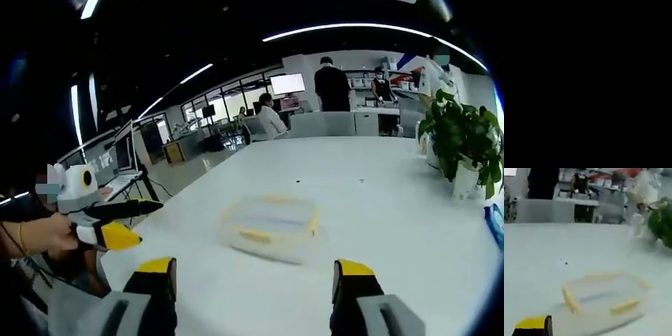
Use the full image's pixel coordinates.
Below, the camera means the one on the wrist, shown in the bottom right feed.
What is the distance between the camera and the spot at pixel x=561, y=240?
I'd say 76.1 centimeters.
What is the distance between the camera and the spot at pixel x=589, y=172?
I'd say 492.1 centimeters.
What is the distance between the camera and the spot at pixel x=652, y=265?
I'd say 58.4 centimeters.
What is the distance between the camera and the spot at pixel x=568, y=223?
I'd say 112.0 centimeters.
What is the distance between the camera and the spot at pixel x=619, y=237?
I'd say 92.9 centimeters.
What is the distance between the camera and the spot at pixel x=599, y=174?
I'd say 503.9 centimeters.
